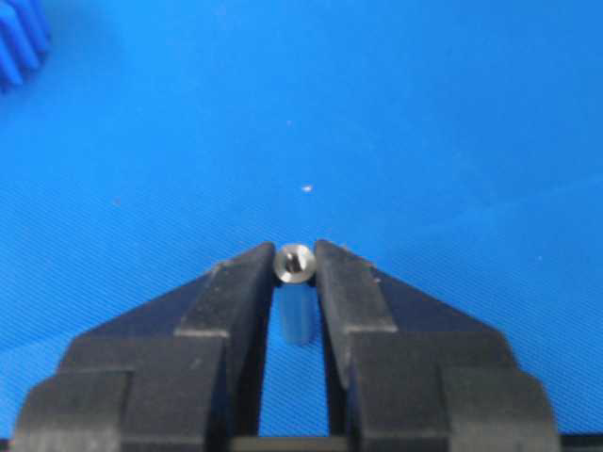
### Find a pin and give the pixel.
(294, 267)

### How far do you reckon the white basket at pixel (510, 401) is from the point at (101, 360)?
White basket not found

